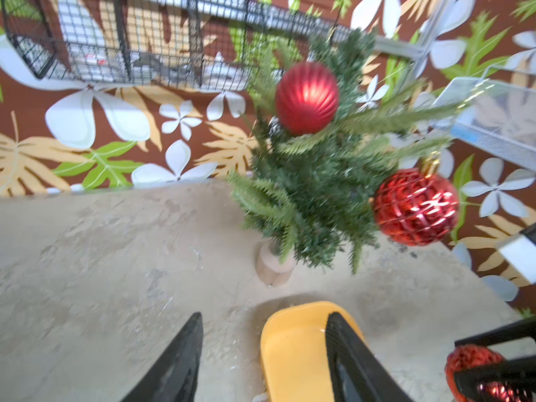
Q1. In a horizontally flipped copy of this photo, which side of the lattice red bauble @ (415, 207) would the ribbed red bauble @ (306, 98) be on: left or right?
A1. Right.

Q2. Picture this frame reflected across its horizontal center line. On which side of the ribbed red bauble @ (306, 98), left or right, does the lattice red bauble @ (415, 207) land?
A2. Right.

